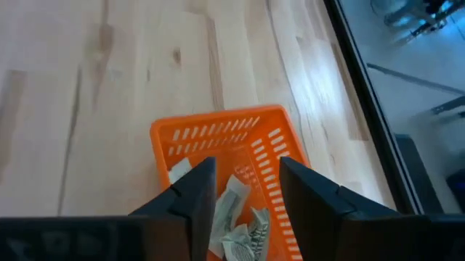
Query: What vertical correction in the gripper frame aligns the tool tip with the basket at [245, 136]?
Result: 1.1 in down.
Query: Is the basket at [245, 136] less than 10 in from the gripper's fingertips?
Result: Yes.
